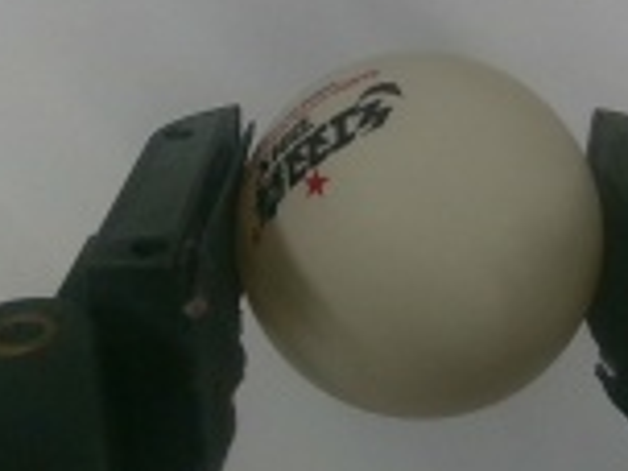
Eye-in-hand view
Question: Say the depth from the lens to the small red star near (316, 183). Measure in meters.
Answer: about 0.088 meters

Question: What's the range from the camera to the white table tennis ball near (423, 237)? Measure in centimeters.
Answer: about 8.5 centimeters

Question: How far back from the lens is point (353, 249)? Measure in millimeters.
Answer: about 87 millimeters

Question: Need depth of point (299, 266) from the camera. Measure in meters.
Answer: about 0.089 meters

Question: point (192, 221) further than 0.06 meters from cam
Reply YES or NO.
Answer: YES

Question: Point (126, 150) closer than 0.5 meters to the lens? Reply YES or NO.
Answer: YES

